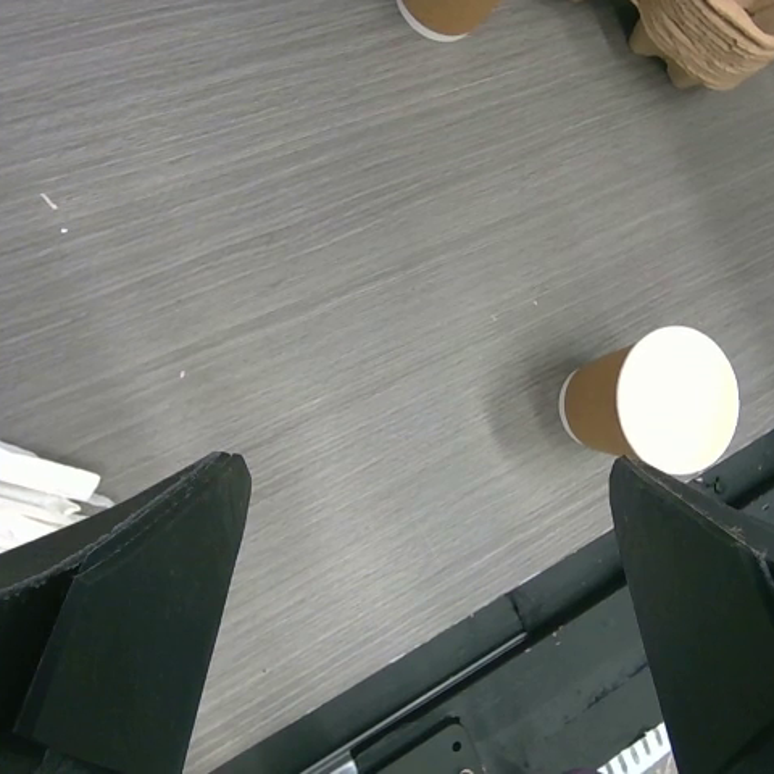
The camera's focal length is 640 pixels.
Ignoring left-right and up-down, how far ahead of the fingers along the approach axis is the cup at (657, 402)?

14.8 cm

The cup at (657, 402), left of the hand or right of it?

right

